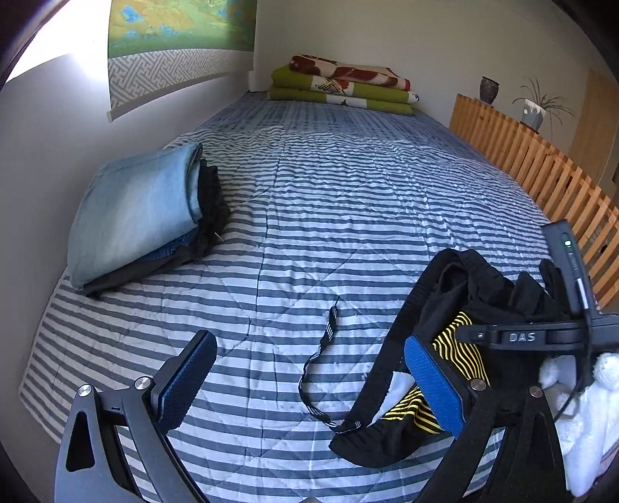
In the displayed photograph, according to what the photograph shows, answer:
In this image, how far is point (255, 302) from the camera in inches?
11.77

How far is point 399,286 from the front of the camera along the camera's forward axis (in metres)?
0.327

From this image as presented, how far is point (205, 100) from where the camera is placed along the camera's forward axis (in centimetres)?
80.0

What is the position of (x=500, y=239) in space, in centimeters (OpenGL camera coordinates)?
(44.2, 5.5, -42.3)

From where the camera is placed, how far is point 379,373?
234 millimetres

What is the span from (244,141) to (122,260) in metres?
0.545

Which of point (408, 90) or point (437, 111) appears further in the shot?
point (437, 111)

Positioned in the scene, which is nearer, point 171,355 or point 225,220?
point 171,355

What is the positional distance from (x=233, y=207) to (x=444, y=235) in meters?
0.406

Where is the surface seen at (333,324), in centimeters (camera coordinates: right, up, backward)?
(2.8, -7.4, -28.5)

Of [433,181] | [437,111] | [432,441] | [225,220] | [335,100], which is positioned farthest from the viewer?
[437,111]

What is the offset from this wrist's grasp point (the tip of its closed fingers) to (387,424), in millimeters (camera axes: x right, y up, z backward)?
(73, -118, -50)

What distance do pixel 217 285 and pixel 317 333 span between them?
0.494 feet

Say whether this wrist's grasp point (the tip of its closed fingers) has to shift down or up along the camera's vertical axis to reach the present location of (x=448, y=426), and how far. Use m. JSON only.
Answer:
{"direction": "down", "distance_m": 0.025}

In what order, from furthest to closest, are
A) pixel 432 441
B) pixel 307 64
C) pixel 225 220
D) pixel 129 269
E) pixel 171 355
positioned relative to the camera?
pixel 307 64 > pixel 225 220 > pixel 129 269 > pixel 171 355 > pixel 432 441

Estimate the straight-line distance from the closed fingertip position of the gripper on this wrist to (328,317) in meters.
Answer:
0.165

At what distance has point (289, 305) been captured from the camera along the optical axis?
0.981ft

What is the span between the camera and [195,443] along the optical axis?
0.174m

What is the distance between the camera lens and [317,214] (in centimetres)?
41.8

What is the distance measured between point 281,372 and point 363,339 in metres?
0.105

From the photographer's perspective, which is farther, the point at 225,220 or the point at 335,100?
the point at 335,100

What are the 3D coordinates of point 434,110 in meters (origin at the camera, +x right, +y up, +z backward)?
(1.041, 1.292, -1.502)

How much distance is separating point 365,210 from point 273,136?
455mm

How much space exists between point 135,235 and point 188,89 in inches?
29.11

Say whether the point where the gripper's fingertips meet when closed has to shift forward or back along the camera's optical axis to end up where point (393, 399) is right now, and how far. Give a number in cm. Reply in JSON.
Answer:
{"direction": "forward", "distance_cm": 7.7}

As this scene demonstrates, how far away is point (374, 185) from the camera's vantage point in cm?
50.6

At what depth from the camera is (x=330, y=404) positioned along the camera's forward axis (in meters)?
0.221
